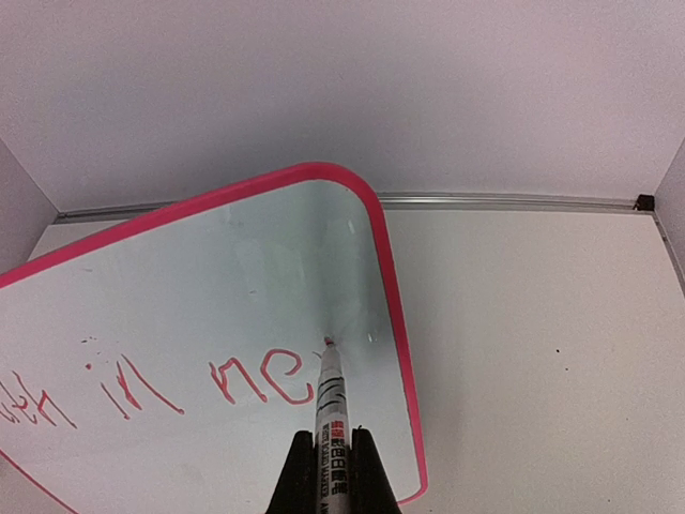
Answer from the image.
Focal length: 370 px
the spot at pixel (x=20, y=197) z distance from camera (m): 0.558
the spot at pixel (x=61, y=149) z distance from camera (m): 0.514
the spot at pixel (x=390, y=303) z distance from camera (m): 0.156
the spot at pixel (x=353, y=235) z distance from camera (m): 0.140
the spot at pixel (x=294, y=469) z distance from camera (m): 0.073
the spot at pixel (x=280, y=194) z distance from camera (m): 0.130
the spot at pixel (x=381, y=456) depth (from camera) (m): 0.214
